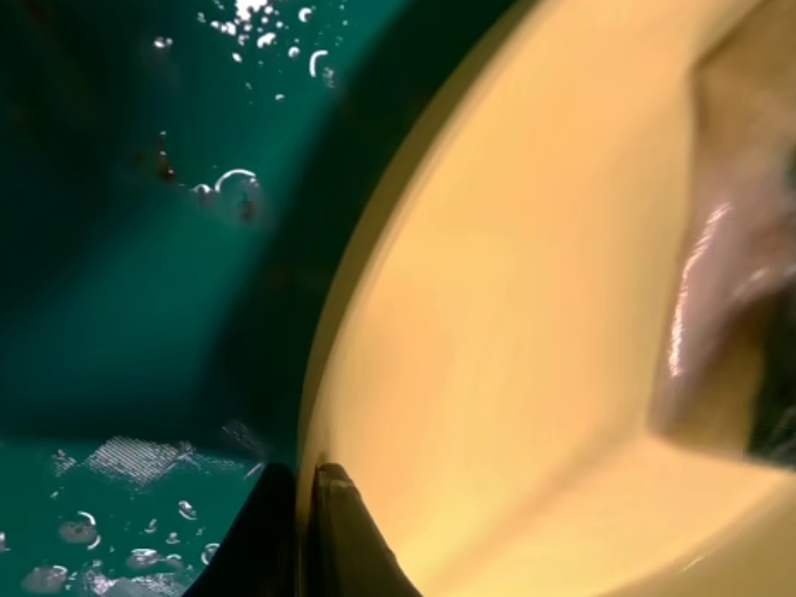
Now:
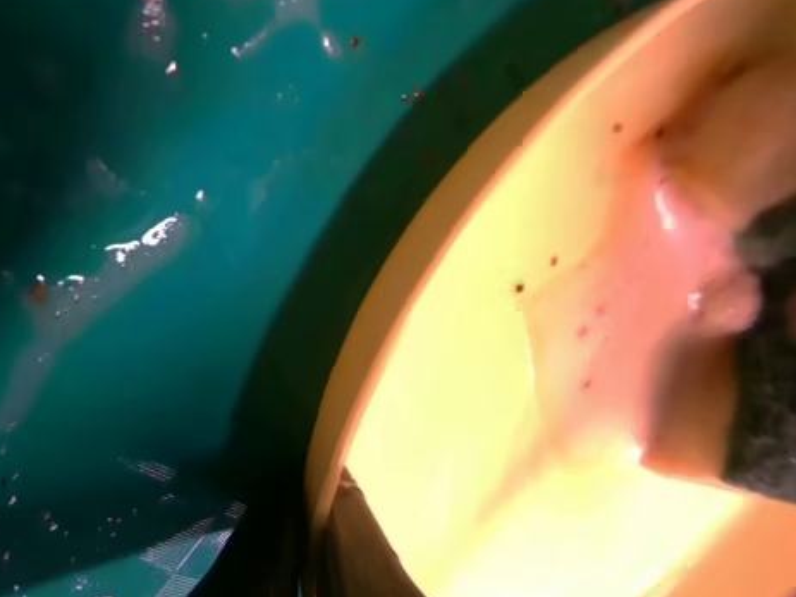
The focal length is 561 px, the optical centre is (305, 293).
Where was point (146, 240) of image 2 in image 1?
moved
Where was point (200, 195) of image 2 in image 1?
moved
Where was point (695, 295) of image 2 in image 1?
out of view
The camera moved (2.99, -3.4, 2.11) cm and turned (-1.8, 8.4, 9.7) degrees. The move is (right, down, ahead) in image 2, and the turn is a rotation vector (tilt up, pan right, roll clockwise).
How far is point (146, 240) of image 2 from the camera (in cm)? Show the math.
Match in image 1: it moved, so can't triangulate
Depth by eye ≈ 6.7 cm
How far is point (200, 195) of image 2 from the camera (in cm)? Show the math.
Match in image 1: it moved, so can't triangulate
Depth by eye ≈ 6.8 cm
